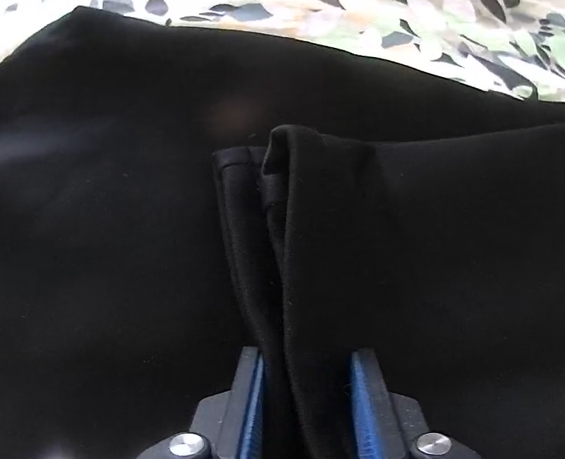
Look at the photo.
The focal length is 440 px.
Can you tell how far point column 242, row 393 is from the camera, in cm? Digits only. 9.3
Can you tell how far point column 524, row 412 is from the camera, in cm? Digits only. 11.3
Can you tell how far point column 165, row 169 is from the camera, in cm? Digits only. 15.1
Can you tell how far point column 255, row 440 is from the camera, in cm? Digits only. 8.3
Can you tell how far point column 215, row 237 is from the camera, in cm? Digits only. 14.2
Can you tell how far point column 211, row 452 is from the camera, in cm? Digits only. 7.5
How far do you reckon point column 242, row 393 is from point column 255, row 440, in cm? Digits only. 1.3
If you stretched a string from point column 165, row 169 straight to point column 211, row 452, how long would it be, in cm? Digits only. 10.3
